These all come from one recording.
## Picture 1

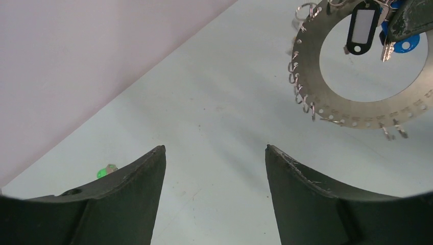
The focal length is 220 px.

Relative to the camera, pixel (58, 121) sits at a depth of 58 cm.
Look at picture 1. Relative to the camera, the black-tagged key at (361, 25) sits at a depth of 20 cm.
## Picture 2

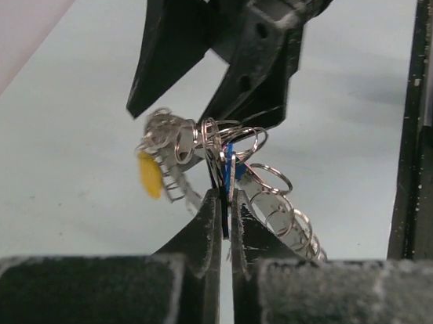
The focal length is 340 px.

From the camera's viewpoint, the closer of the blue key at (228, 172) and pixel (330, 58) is the blue key at (228, 172).
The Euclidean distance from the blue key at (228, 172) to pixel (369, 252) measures 33 cm.
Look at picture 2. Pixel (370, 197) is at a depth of 44 cm.
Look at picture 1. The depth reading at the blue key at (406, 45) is 18 cm.
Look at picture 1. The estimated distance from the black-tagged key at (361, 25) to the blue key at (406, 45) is 4 cm.
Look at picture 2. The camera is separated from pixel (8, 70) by 66 cm.
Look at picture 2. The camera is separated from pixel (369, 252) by 41 cm.
